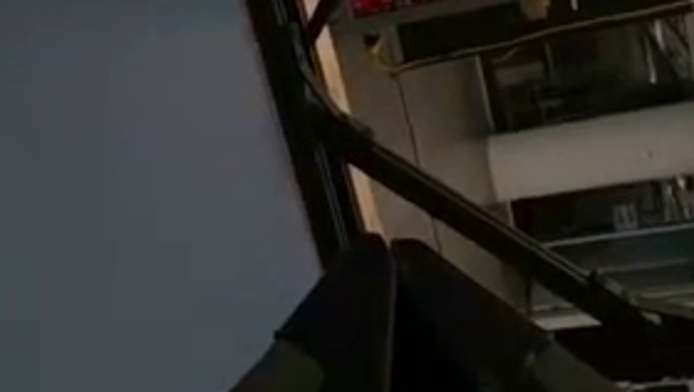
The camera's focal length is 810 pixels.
Say the depth of the spot at pixel <615, 95>. [m]
Answer: 4.754 m.
Please tell me the depth of the spot at pixel <43, 137> as seen from the camera. [m]
Answer: 0.328 m.
Nearer to camera: the spot at pixel <643, 1>, or the spot at pixel <343, 160>?
Answer: The spot at pixel <343, 160>.
Range to the spot at pixel <477, 26>? [m]
Answer: 3.552 m.
Tell me how far into the scene the spot at pixel <276, 130> sits, measured from the camera. [m]
Answer: 0.576 m.
Given 0.04 m, is the spot at pixel <313, 368> nearer the camera than that?
Answer: No.
